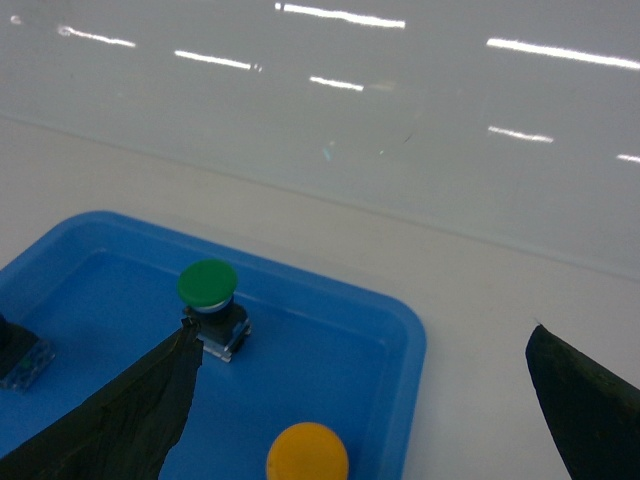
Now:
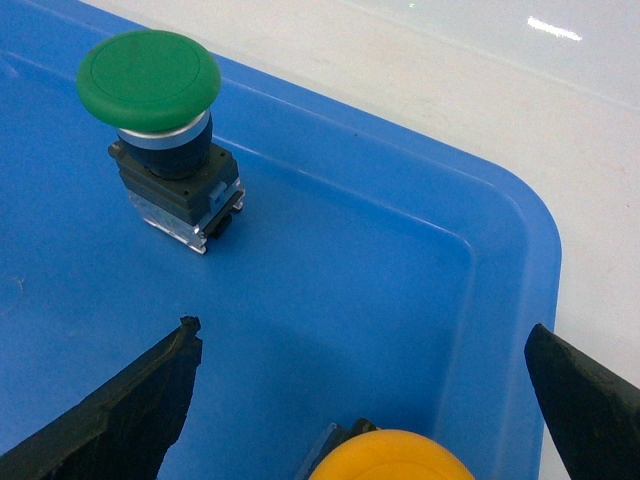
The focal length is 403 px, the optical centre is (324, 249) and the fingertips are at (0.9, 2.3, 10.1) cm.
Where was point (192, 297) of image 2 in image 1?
[222, 387]
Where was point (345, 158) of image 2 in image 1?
[308, 300]
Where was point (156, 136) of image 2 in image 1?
[208, 307]
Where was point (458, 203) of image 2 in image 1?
[373, 321]
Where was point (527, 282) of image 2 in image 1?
[406, 362]
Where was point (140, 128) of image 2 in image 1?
[202, 305]
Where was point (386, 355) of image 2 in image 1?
[334, 412]
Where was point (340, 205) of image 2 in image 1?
[308, 326]
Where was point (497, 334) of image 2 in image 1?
[392, 392]
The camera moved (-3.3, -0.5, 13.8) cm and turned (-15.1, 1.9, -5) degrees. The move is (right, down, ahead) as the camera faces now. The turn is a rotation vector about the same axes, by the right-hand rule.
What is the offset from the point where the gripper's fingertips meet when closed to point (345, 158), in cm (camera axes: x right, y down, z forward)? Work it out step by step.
Match in image 1: (308, 300)
Lens distortion: small
Without the rotation = (308, 300) rotated by (15.1, -1.9, 5) degrees = (295, 191)
Parallax in x = 295 - 345 = -50 px
Pixels from centre = 295 - 324 = -29 px
Depth = (focal length × move right - pixels from centre × move ahead) / parallax = (403 × (-3.3) - (-29) × 13.8) / (-50) = (-1329.9 - (-400.2)) / (-50) = -929.7 / (-50) = 18.6 cm
Right of the camera = (x - centre x) × depth / focal length = (345 - 324) × 18.6 / 403 = 1.0 cm
Down from the camera = (y - centre y) × depth / focal length = (158 - 249) × 18.6 / 403 = -4.2 cm
Offset = (right, down, depth) - fingertips = (1.0, -4.2, 18.6) - (0.9, 2.3, 10.1) = (0.1, -6.5, 8.5) cm
Between the fingers? no
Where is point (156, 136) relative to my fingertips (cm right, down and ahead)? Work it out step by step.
Match in image 1: (208, 307)
Lens distortion: small
Without the rotation = (208, 307) rotated by (15.1, -1.9, 5) degrees = (193, 189)
Parallax in y = 189 - 136 = 53 px
Pixels from centre = 189 - 249 = -60 px
Depth = (focal length × move down - pixels from centre × move ahead) / parallax = (403 × (-0.5) - (-60) × 13.8) / 53 = (-201.5 - (-828)) / 53 = 626.5 / 53 = 11.8 cm
Right of the camera = (x - centre x) × depth / focal length = (156 - 324) × 11.8 / 403 = -4.9 cm
Down from the camera = (y - centre y) × depth / focal length = (136 - 249) × 11.8 / 403 = -3.3 cm
Offset = (right, down, depth) - fingertips = (-4.9, -3.3, 11.8) - (0.9, 2.3, 10.1) = (-5.8, -5.6, 1.7) cm
Between the fingers? no
